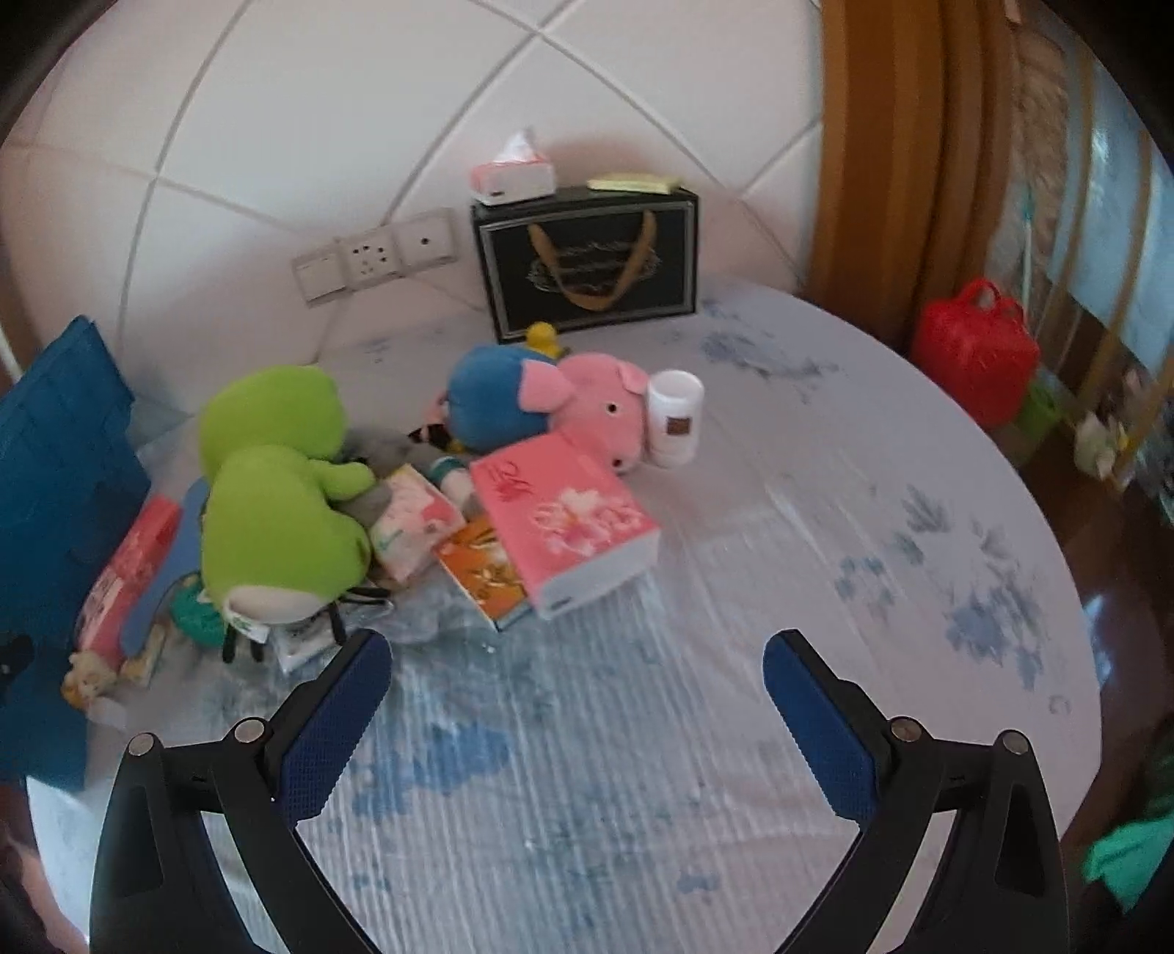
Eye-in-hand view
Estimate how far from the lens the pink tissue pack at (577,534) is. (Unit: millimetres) 275 mm
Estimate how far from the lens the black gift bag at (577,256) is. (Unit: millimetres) 493 mm
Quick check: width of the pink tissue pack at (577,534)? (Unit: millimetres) 87 mm
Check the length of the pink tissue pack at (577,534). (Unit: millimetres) 124 mm
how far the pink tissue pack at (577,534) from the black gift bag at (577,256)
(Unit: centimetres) 38.4 cm
